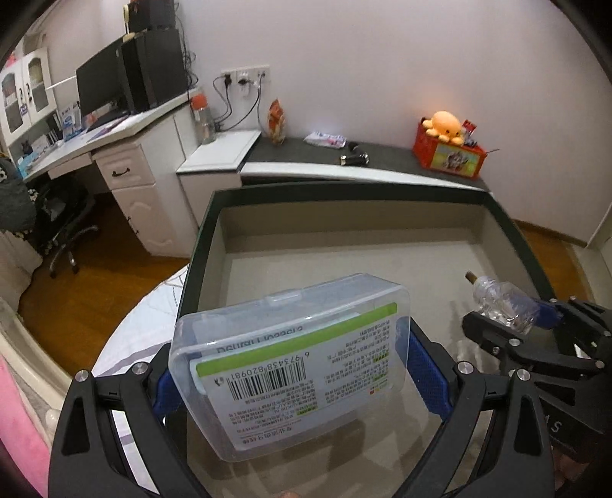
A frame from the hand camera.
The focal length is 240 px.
Q: Tell me by how much the surface at (257, 248) is farther from the camera than the surface at (267, 389). Report lengths in mm. A rough figure will do.
A: 146
Q: Need the closer of the surface at (315, 392) and the surface at (454, 83) to the camera.
A: surface at (315, 392)
Q: Could you estimate how far the surface at (434, 135) is from the camera (mm)? A rough figure will do.
A: 811
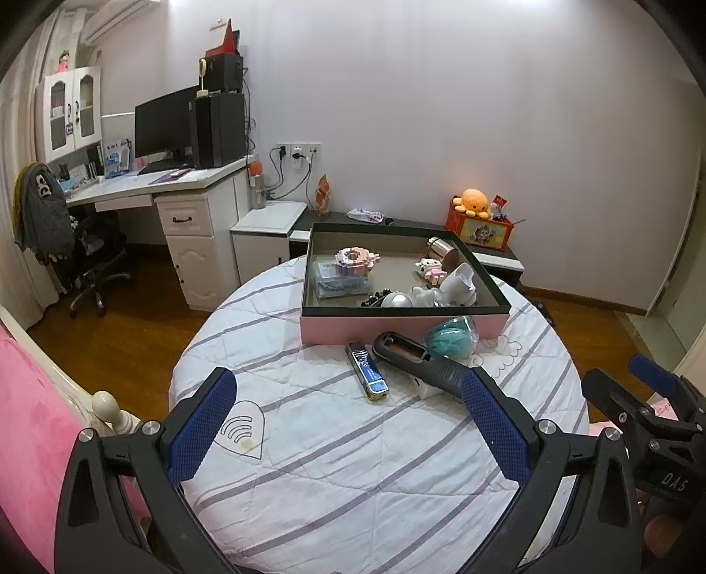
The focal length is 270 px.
Q: Need the closer of the surface at (357, 298) and the surface at (193, 310) to the camera.
A: surface at (357, 298)
Q: Could you estimate how far the surface at (374, 275) is from the camera (mm)? A rough figure will do.
A: 460
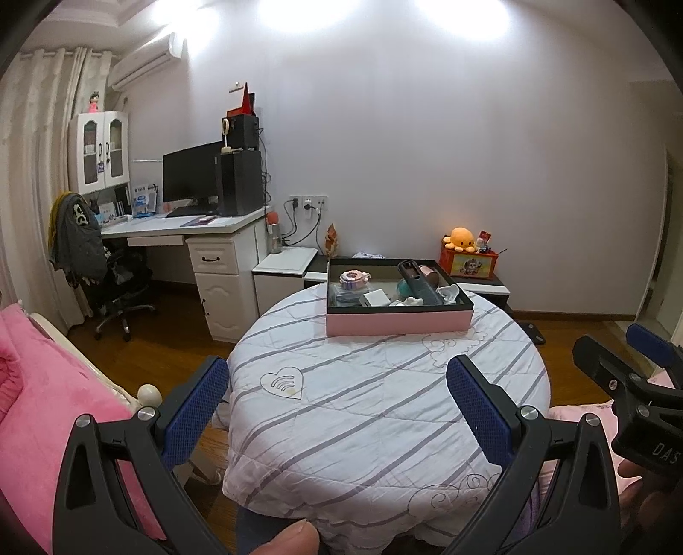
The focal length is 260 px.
Q: Need the closer of the surface at (159, 226) and the surface at (348, 384) to the camera.
A: surface at (348, 384)
Q: Could you estimate how far the surface at (364, 117) is from the camera (mm)? A rough figure will do.
A: 1342
